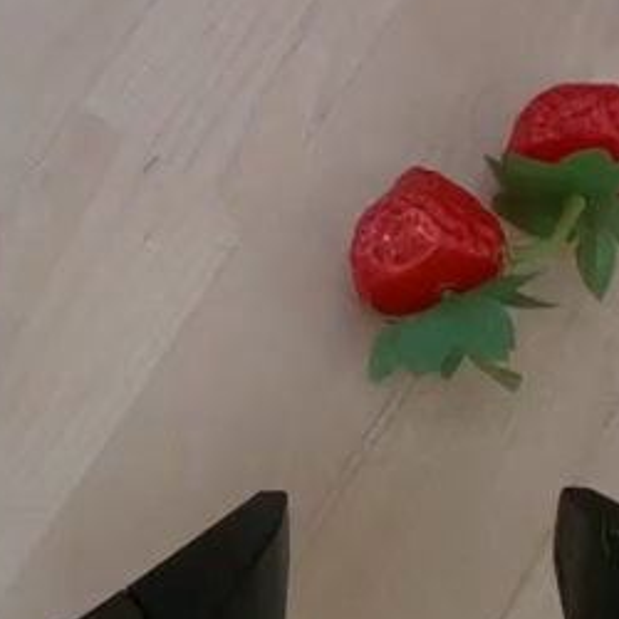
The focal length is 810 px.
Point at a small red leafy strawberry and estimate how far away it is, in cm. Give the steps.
Pixel: (578, 167)
Opposite edges: (538, 98), (617, 249)
Size in the image = sqrt((617 - 538)^2 + (249 - 98)^2) = 170 px
Real size ≈ 3.4 cm
Depth = focal length * real size / size in the image = 810 * 3.4 / 170 = 16.2 cm
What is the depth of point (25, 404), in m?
0.169
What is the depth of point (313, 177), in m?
0.177
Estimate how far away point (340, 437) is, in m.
0.173
